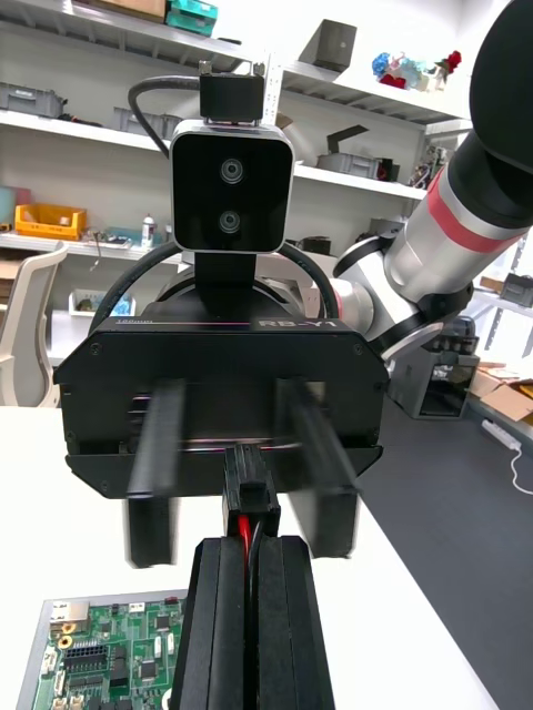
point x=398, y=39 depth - 2686 mm
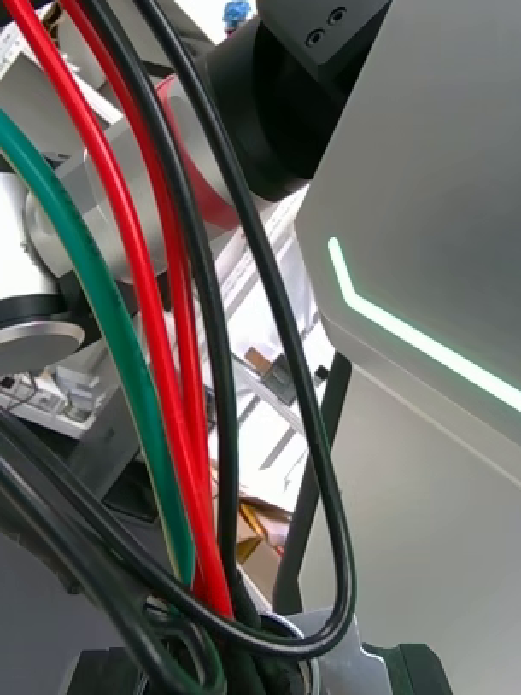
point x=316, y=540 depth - 219 mm
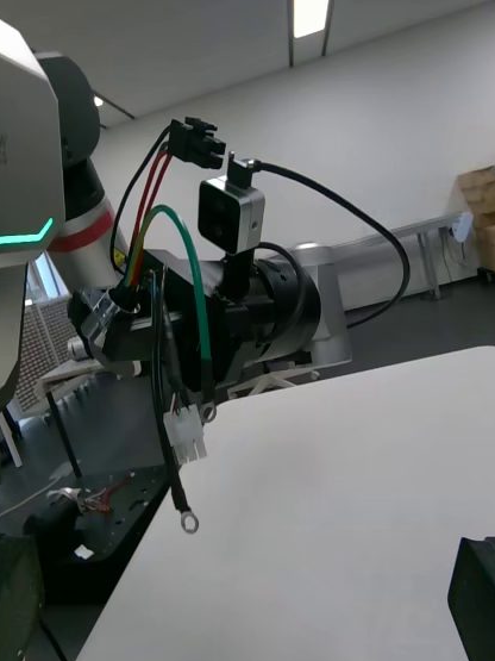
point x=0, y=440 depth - 3365 mm
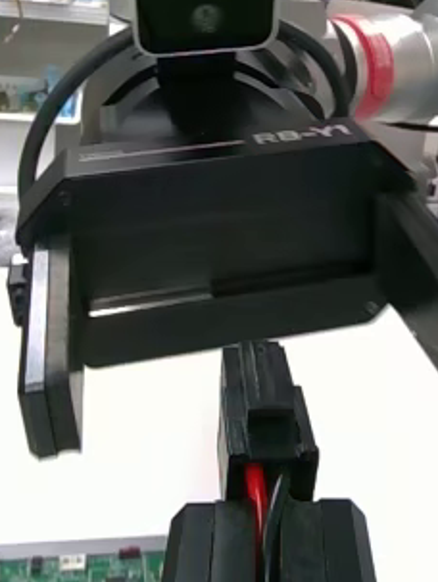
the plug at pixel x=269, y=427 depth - 122 mm
